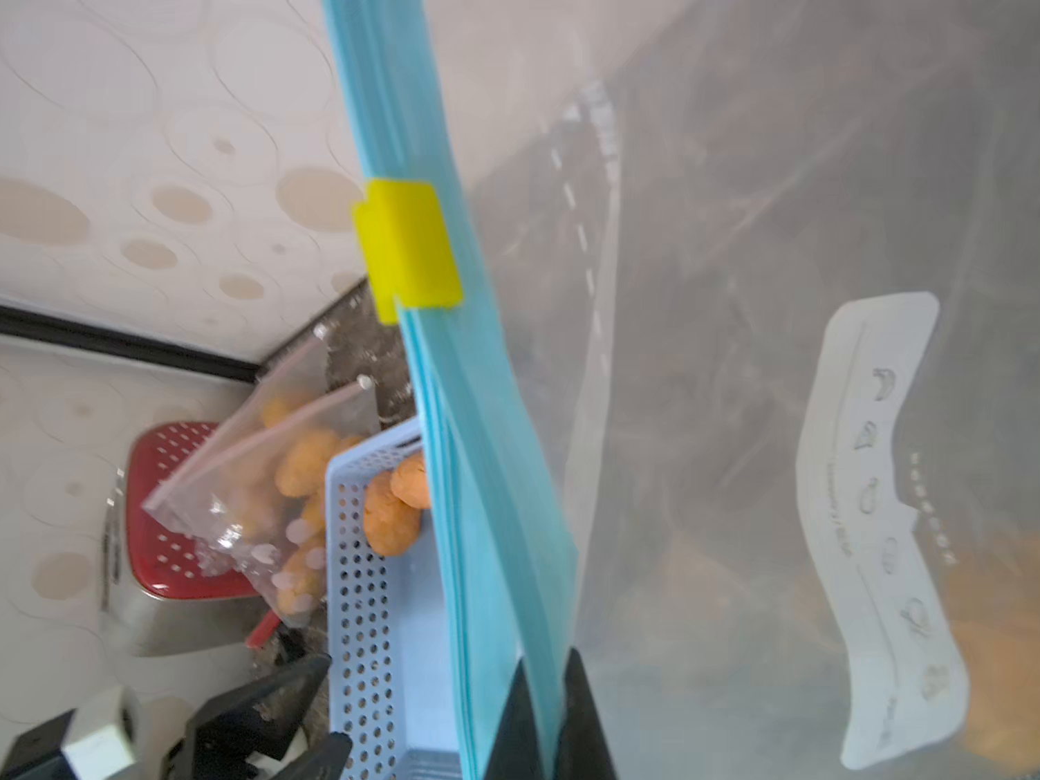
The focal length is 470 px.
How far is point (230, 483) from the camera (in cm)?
46.9
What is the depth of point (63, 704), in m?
0.592
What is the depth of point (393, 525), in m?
0.494
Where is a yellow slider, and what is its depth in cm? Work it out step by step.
Pixel: (407, 250)
Endpoints: (388, 179), (422, 308)
Size in pixels = sqrt((422 - 388)**2 + (308 - 179)**2) = 133 px
Real size ~ 1.9 cm
Distance from the camera = focal length * real size / size in pixels = 470 * 1.9 / 133 = 6.7 cm
